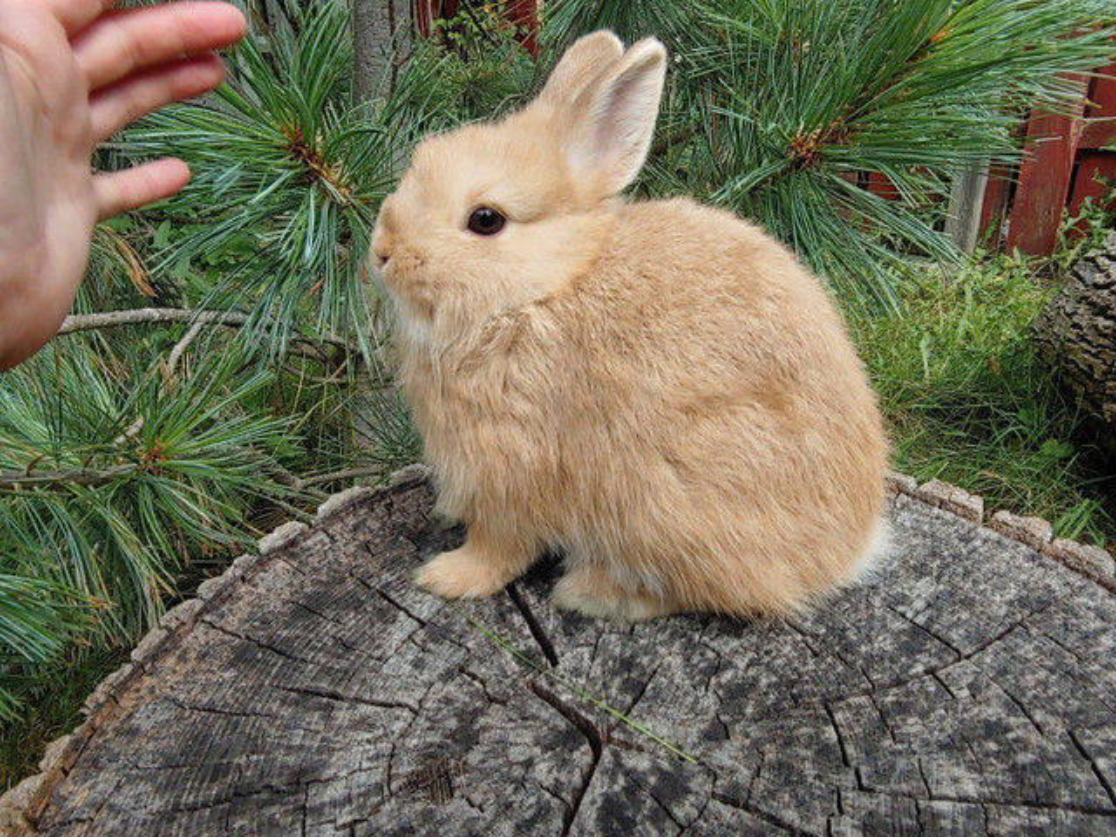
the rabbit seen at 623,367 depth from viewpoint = 37.5 cm
